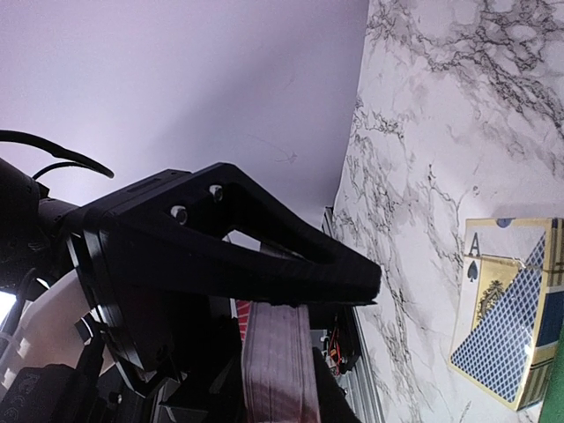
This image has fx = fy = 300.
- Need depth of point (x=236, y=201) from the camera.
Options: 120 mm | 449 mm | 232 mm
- 120 mm
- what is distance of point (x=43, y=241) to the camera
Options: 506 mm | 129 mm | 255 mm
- 129 mm
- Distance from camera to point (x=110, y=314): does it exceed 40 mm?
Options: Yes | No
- Yes
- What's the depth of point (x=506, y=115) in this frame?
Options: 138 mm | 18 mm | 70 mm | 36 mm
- 138 mm
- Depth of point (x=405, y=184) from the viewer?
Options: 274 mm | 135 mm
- 274 mm
